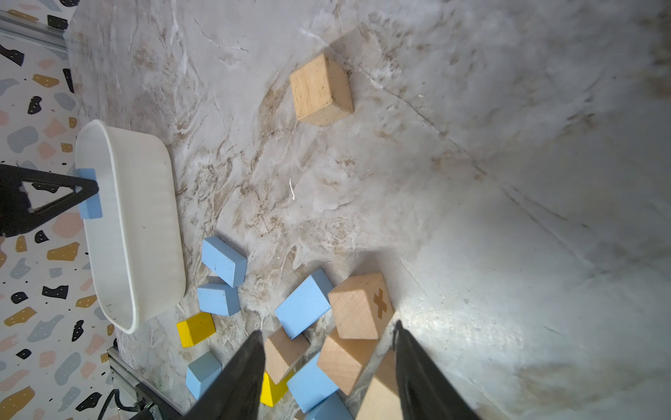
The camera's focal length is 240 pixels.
**Question:** If this picture were rotated 180 degrees, would the wooden cube near column 320, row 85 end up to the left or right of the yellow cube near column 196, row 328?
**Answer:** Left.

**Question:** If the image is turned a quarter turn counterclockwise, does the blue block near column 306, row 303 end up higher or lower than the yellow cube near column 196, row 328?
**Answer:** Higher.

